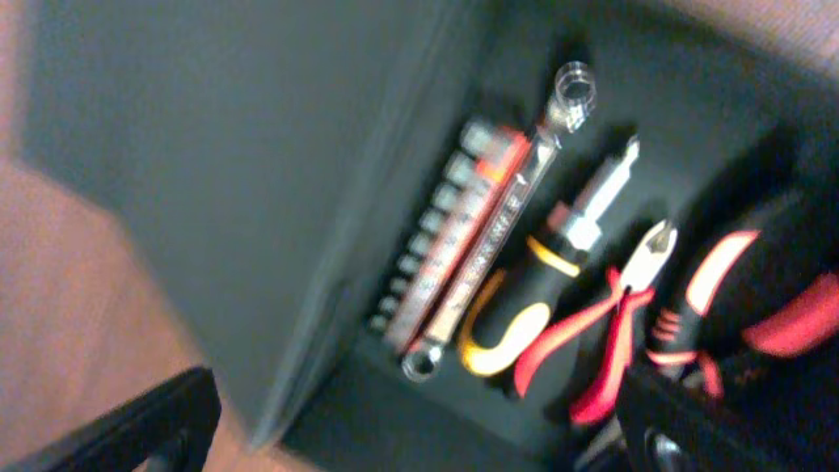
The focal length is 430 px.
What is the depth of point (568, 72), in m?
0.177
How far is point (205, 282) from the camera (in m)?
0.261
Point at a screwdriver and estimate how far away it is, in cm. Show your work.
Pixel: (507, 316)
Edges: (471, 371), (614, 157)
Span in pixels = sqrt((614 - 471)^2 + (371 - 157)^2) = 257 px
Actual span ≈ 11.5 cm
Distance = focal length * actual span / span in pixels = 430 * 11.5 / 257 = 19.2 cm
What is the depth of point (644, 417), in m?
0.085
